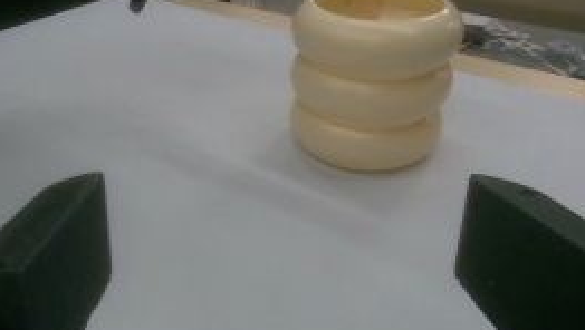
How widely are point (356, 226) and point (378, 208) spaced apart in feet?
0.07

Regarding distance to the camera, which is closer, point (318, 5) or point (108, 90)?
point (318, 5)

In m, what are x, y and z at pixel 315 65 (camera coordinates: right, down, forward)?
(0.014, -0.061, 0.304)

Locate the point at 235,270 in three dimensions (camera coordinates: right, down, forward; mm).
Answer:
(-31, 56, 256)

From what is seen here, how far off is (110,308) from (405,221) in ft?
0.56

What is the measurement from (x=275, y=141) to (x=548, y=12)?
156.7 centimetres

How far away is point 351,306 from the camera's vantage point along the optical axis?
0.24m

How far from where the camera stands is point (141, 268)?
0.25m

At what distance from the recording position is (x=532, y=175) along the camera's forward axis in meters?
0.33

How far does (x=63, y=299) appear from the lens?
0.07 metres

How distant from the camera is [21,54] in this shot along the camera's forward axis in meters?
0.49

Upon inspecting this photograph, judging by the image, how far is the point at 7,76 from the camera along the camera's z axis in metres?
0.45

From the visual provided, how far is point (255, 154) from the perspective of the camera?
1.130ft

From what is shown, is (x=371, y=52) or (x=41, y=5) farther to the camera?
(x=41, y=5)

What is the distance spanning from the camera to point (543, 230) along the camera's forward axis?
3.30 inches

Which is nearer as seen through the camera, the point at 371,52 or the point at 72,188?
the point at 72,188

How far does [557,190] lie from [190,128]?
252mm

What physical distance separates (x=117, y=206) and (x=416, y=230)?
181 millimetres

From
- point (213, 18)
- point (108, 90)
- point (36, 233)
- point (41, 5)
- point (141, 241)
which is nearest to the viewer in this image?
point (36, 233)

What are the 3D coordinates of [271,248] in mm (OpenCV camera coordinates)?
(-12, 46, 270)

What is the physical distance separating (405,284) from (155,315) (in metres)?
0.13

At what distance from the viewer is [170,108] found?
1.310 ft

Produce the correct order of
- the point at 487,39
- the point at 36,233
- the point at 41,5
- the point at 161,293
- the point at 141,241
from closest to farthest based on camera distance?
the point at 36,233
the point at 161,293
the point at 141,241
the point at 41,5
the point at 487,39
